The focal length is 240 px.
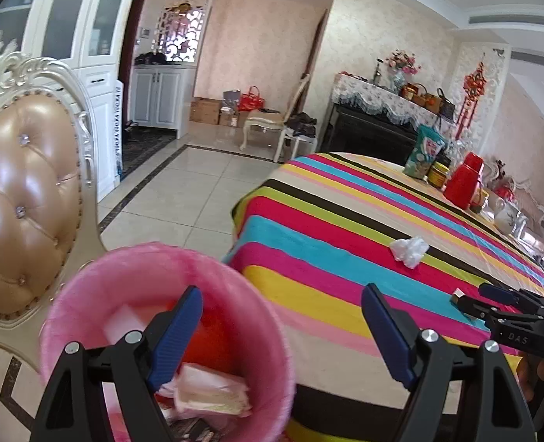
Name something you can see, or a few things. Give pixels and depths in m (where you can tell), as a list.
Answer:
- padded cream chair (23, 204)
- crumpled white tissue (409, 250): 0.371 m
- pink-lined bin (90, 301): 0.199 m

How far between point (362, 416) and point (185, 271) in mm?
244

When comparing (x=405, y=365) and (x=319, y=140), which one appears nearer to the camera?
(x=405, y=365)

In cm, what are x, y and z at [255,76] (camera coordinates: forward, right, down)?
(354.6, -30.8, -246.2)

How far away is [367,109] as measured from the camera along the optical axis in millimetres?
2213

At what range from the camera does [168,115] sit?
272.1 cm

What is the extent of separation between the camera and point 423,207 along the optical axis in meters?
0.643

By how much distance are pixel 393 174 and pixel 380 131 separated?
66.39 inches

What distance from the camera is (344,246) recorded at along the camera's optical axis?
391mm

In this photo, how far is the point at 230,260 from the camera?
1.214 feet

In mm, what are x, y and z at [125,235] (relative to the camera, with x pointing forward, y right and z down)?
(1328, -936, 88)

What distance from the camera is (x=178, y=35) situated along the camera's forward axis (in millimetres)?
2327

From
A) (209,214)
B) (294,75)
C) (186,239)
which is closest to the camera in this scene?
(186,239)

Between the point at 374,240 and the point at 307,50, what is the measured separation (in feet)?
13.148

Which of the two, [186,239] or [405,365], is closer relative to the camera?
[405,365]

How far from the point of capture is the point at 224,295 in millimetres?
255

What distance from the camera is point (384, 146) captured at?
2285mm

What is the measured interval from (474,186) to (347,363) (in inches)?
37.85
